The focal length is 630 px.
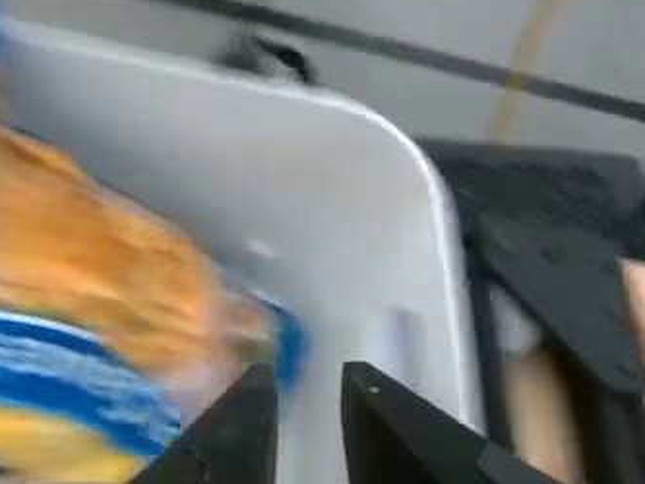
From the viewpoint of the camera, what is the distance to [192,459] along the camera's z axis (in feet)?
0.219

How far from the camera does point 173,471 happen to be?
0.064 m

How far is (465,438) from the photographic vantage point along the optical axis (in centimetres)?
7.7

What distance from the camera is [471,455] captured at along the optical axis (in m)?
0.072

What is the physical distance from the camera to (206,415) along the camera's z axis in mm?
81

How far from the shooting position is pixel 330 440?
0.162 m
